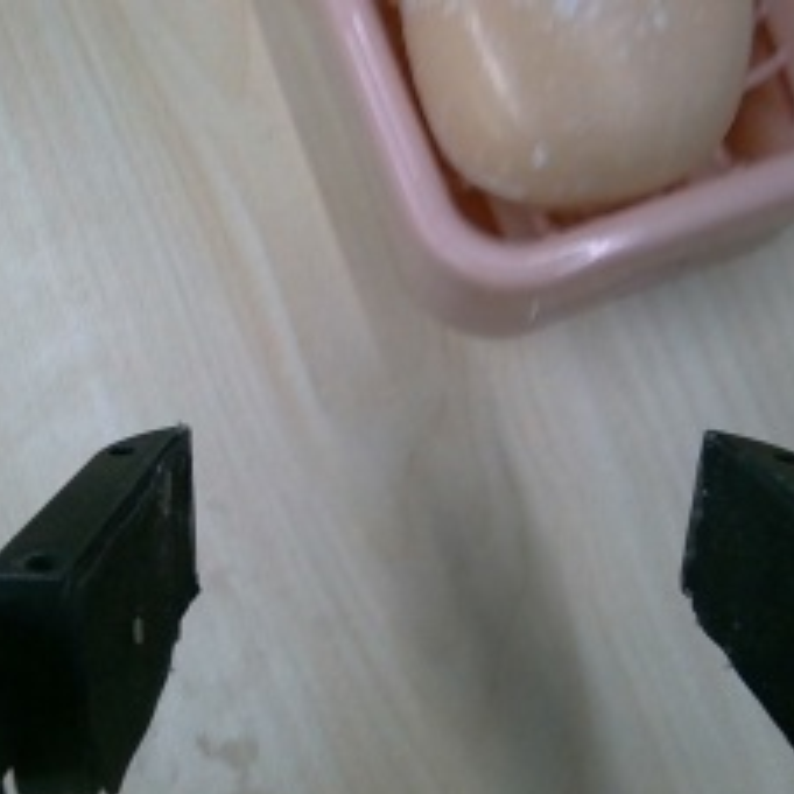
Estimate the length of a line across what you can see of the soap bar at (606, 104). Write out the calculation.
Real size: about 5.0 cm
Endpoints: (424, 104), (736, 104)
Size in the image = 736 - 424 = 312 px
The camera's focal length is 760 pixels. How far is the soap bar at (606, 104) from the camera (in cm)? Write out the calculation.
Distance = focal length * real size / size in the image = 760 * 5.0 / 312 = 12.2 cm
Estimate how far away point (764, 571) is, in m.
0.08
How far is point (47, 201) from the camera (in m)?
0.17
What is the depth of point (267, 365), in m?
0.16
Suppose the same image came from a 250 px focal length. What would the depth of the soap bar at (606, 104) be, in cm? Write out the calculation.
Distance = focal length * real size / size in the image = 250 * 5.0 / 312 = 4.0 cm
